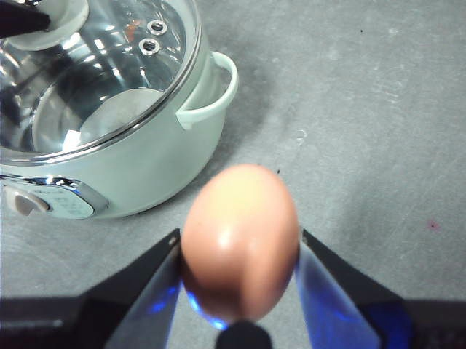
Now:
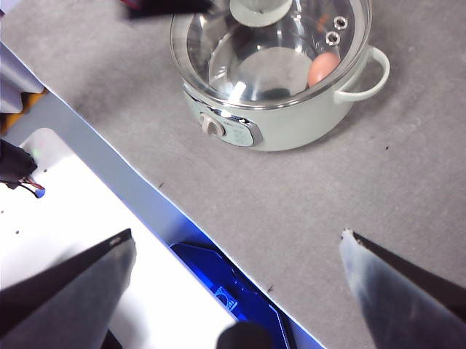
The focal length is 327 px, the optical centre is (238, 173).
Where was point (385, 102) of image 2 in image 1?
[263, 121]
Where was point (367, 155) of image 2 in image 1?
hidden
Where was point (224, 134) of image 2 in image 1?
[50, 209]
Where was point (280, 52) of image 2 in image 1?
[125, 94]
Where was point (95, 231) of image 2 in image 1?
out of view
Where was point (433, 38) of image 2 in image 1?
[294, 45]
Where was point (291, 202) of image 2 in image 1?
hidden
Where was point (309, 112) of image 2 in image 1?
[152, 147]
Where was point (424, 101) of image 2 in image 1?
[303, 109]
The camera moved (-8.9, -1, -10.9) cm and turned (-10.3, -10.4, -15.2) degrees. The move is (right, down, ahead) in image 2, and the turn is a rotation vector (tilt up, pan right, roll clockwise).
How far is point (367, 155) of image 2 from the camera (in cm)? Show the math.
In image 1: hidden, so can't triangulate
Depth by eye ≈ 45.9 cm
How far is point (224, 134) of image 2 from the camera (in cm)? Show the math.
In image 1: (50, 209)
Lens distortion: small
Corrected for the turn = (50, 209) rotated by (10.3, 10.4, 15.2) degrees = (125, 111)
Shift in x = 125 − 224 = -99 px
Pixels from centre = 125 − 238 = -113 px
Depth = (focal length × move right − pixels from centre × move ahead) ÷ shift = (327 × (-8.9) − (-113) × (-10.9)) ÷ (-99) = (-2910.3 − 1231.7) ÷ (-99) = -4142 ÷ (-99) = 41.8 cm
